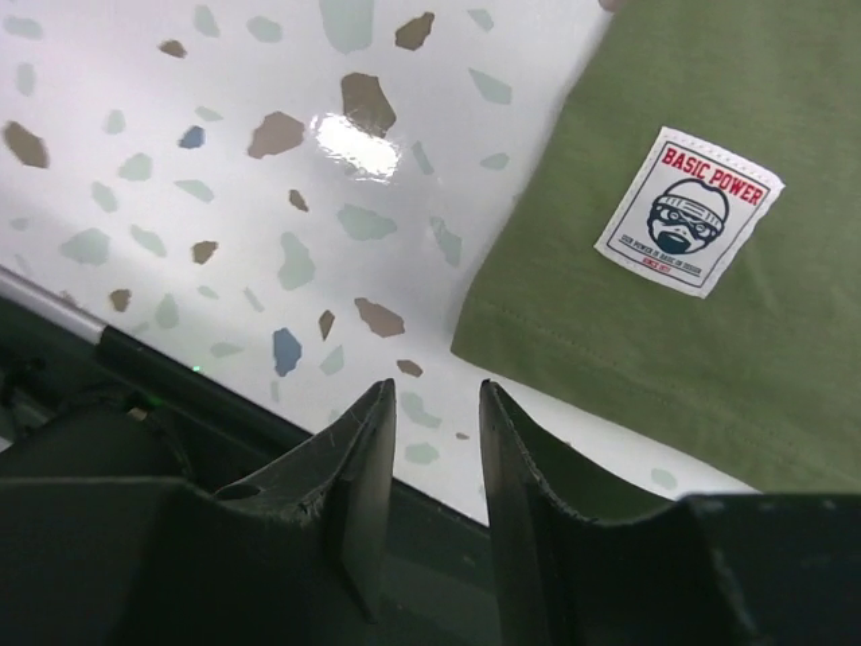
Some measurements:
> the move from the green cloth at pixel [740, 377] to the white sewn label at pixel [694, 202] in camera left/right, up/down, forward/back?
Left 26 millimeters, up 55 millimeters and back 21 millimeters
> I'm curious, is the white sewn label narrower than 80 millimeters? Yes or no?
Yes
